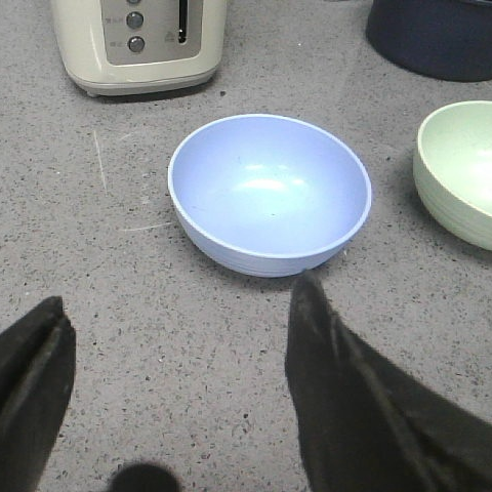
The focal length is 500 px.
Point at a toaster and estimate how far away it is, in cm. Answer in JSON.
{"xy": [121, 46], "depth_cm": 42.2}
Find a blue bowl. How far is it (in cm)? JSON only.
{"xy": [271, 192], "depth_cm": 38.7}
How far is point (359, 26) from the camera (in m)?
0.573
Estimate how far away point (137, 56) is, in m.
0.432
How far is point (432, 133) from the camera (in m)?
0.376
